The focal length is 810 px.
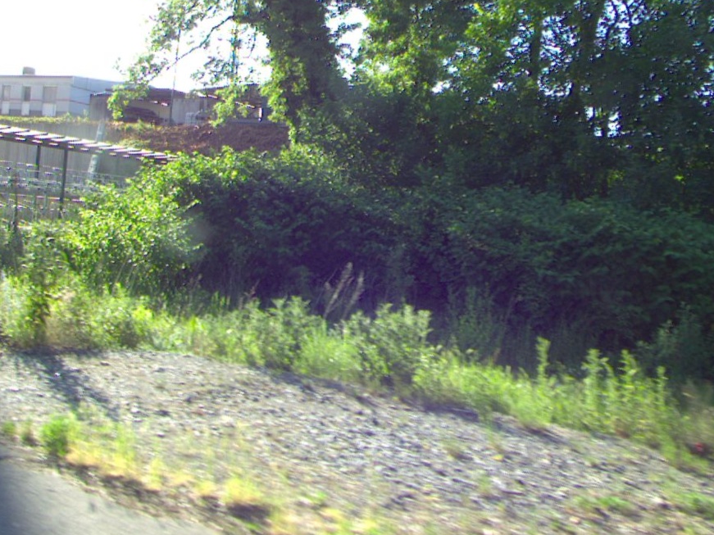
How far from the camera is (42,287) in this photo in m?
8.66

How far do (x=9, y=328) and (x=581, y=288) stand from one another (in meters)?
11.5

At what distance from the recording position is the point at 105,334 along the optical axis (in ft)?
33.5

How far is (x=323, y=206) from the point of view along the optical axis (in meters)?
20.7

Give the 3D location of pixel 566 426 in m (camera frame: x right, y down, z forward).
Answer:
(2.06, 1.52, 8.35)

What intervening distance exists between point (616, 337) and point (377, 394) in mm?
9868

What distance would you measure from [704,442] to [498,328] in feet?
29.2

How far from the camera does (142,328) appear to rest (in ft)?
33.8

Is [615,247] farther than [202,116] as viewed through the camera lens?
No

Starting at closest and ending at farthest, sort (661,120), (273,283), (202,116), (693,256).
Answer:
(693,256) < (661,120) < (273,283) < (202,116)

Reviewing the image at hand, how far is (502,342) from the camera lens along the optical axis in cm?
1580

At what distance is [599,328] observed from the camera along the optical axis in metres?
16.3

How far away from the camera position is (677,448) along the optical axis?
24.1 ft

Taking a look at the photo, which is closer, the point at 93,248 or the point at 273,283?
the point at 93,248

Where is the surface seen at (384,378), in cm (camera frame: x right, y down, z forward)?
(28, 119, 912)

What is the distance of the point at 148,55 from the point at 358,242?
15.2m

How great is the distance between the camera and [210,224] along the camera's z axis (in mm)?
21167

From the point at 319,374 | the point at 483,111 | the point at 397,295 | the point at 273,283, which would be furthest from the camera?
the point at 483,111

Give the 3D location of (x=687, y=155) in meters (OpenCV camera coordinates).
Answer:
(7.43, -2.48, 19.16)

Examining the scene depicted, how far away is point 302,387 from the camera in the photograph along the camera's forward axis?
828 cm

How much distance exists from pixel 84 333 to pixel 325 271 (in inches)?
508

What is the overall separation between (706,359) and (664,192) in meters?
4.78

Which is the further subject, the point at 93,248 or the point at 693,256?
the point at 93,248
